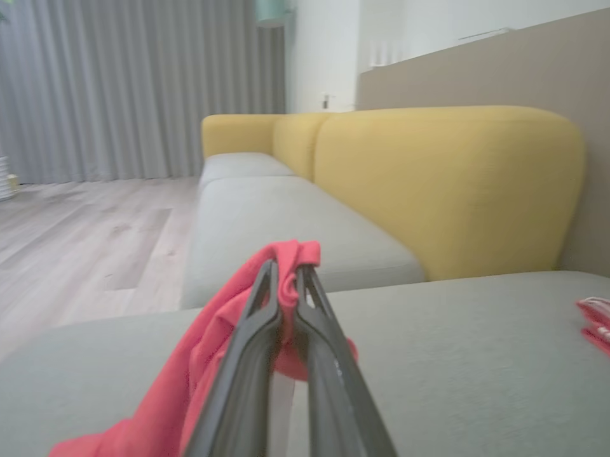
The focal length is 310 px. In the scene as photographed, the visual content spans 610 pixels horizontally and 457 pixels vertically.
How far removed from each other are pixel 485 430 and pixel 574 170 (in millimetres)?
674

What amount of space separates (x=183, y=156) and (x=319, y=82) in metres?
1.896

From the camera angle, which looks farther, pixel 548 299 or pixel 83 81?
pixel 83 81

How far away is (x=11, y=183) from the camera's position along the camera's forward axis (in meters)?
2.615

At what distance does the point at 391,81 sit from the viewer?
4.895 ft

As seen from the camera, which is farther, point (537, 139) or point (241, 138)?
point (241, 138)

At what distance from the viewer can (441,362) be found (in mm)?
364

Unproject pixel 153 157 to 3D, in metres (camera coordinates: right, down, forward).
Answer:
(-1.735, -0.821, 3.463)

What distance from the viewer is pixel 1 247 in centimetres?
155.9

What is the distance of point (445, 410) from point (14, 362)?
519 millimetres

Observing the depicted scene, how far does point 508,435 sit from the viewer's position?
281 millimetres

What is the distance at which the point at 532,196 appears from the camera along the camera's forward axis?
68.7 centimetres

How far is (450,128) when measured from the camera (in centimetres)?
76.3

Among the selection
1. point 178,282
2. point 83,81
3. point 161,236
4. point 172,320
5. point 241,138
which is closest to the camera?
point 172,320

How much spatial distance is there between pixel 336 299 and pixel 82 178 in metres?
3.853

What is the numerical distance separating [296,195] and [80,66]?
3267 millimetres

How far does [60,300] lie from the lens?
43.90 inches

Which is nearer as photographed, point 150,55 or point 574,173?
point 574,173

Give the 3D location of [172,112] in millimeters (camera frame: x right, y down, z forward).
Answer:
(-1471, -1290, 3387)

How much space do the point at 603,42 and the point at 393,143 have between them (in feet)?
1.619

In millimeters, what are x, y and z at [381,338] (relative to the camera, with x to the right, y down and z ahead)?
(99, 144, 405)

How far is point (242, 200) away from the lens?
1127 millimetres

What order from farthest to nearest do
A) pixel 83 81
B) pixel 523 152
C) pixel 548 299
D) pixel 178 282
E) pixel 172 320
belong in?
pixel 83 81
pixel 178 282
pixel 523 152
pixel 548 299
pixel 172 320
